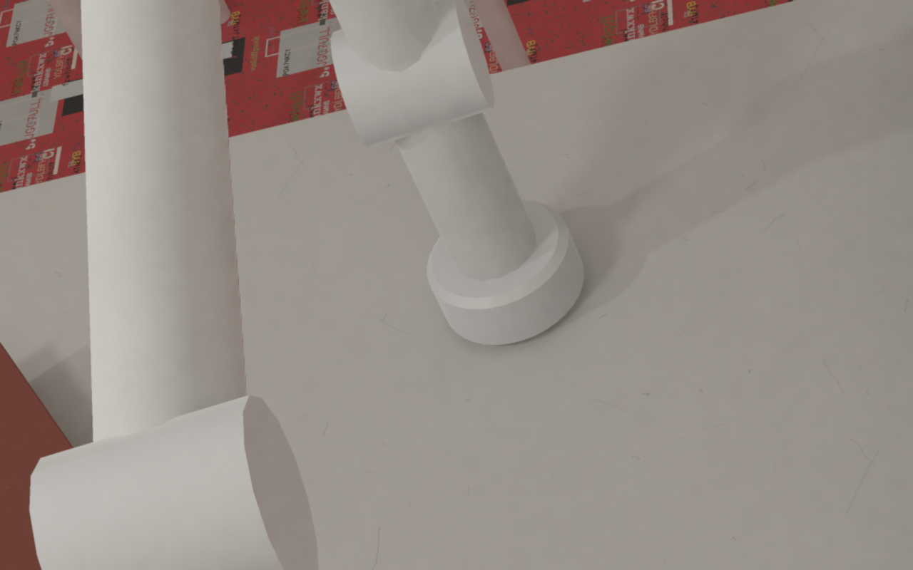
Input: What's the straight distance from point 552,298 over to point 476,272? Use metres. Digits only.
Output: 0.04
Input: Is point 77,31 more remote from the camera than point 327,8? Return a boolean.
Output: false
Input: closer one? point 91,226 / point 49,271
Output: point 91,226
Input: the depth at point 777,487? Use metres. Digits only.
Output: 1.29
